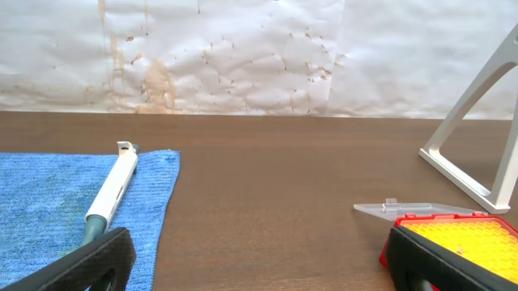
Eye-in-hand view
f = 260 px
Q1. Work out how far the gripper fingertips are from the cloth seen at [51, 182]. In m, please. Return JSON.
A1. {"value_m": 0.393}

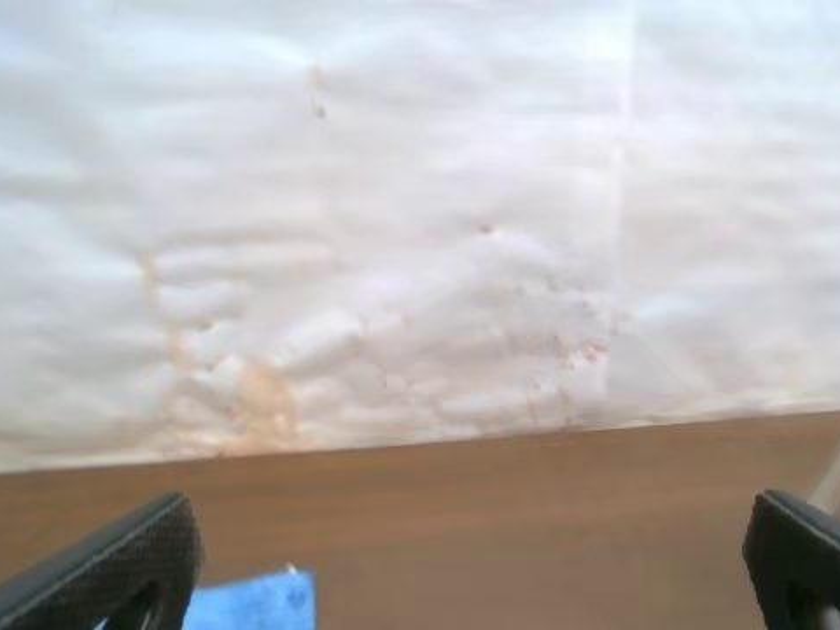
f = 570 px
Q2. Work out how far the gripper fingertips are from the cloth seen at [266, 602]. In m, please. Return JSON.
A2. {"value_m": 0.440}

